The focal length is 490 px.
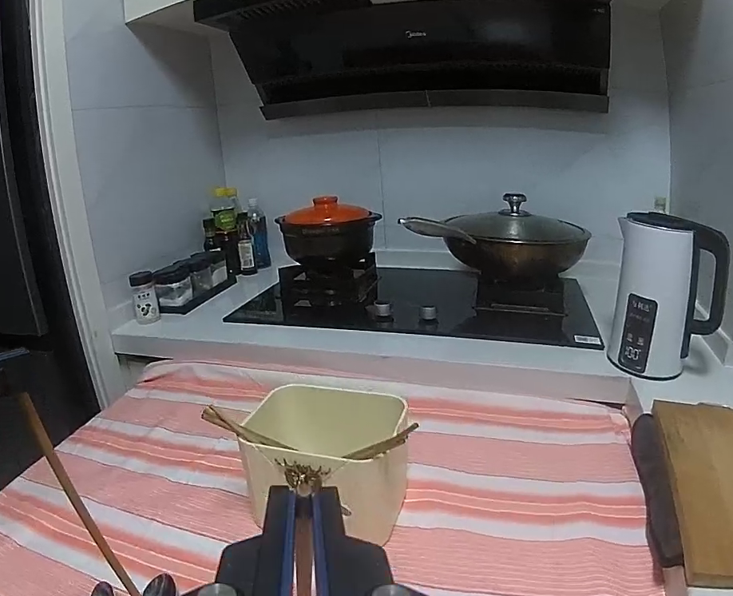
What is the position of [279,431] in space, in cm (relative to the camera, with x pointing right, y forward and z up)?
(-10.2, 55.6, -15.6)

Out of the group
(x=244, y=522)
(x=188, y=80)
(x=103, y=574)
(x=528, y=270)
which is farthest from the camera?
(x=188, y=80)

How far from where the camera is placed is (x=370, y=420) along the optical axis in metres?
0.544

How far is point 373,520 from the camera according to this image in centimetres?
45.1

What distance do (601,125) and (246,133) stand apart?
97.5 cm

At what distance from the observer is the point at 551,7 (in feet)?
2.809

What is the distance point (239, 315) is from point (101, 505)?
1.797ft

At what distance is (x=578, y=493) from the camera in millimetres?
518

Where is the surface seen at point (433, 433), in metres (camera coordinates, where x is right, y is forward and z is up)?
(0.097, 0.663, -0.186)

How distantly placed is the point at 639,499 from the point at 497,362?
32.2 centimetres

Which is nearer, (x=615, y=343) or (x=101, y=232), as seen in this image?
(x=615, y=343)

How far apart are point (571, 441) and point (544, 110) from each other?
84.9 cm

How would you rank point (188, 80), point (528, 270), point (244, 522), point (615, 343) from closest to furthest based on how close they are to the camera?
1. point (244, 522)
2. point (615, 343)
3. point (528, 270)
4. point (188, 80)

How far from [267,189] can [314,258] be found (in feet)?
1.422

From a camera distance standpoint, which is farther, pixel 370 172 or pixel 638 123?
pixel 370 172

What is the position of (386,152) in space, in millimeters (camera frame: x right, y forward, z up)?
(59, 1274, 387)

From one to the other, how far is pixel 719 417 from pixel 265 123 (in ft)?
4.215

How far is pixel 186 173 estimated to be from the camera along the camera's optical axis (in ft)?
4.023

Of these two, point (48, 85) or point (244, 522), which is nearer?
point (244, 522)

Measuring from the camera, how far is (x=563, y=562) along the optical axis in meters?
0.419

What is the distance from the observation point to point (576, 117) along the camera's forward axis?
1102 mm

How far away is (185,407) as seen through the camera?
75.3cm

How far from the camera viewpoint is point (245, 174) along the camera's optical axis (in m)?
1.399
